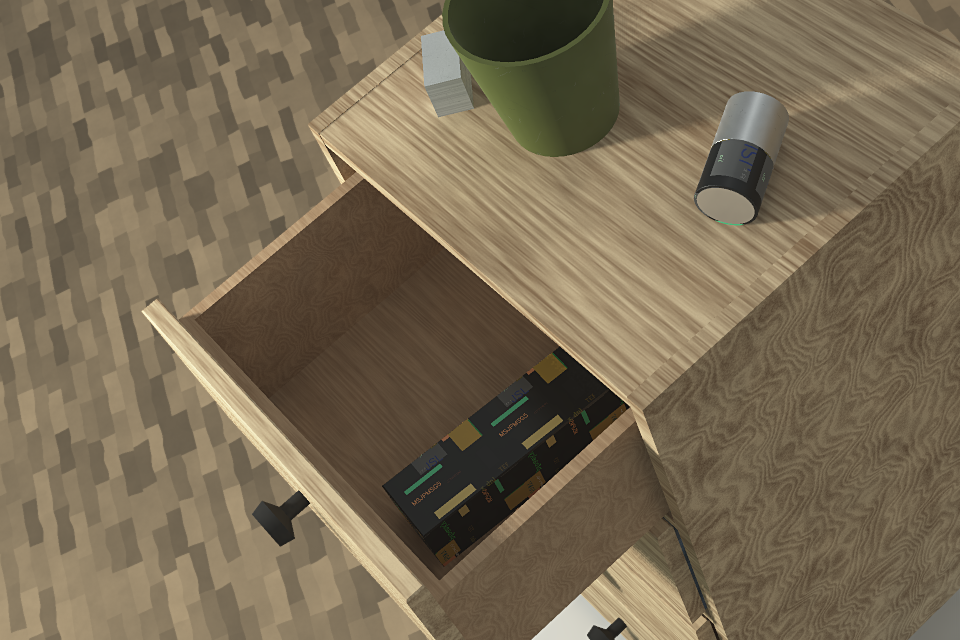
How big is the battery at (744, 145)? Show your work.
Real span ≈ 6.8 cm
Endpoints: (720, 222), (762, 94)
Apparent span = √((762 - 720)² + (222 - 94)²) = 135 px
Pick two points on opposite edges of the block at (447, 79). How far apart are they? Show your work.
Real span ≈ 4.7 cm
Endpoints: (436, 32), (455, 112)
Apparent span = √((455 - 436)² + (112 - 32)²) = 82 px
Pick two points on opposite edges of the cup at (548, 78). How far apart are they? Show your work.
Real span ≈ 7.8 cm
Endpoints: (474, 78), (617, 78)
Apparent span = 617 - 474 = 143 px
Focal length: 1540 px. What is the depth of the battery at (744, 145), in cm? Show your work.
Depth = focal length · real span / apparent span = 1540 · 6.8 / 135 = 77.6 cm
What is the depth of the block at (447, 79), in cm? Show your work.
Depth = focal length · real span / apparent span = 1540 · 4.7 / 82 = 88.3 cm
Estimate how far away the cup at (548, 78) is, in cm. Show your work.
Depth = focal length · real span / apparent span = 1540 · 7.8 / 143 = 84.0 cm
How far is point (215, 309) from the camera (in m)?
0.898
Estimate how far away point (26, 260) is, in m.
2.988
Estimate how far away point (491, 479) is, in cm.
85.1
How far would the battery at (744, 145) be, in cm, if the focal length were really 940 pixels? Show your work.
Depth = focal length · real span / apparent span = 940 · 6.8 / 135 = 47.3 cm
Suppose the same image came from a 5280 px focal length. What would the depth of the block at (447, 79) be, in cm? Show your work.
Depth = focal length · real span / apparent span = 5280 · 4.7 / 82 = 302.6 cm
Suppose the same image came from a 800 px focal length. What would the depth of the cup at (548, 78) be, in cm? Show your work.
Depth = focal length · real span / apparent span = 800 · 7.8 / 143 = 43.6 cm
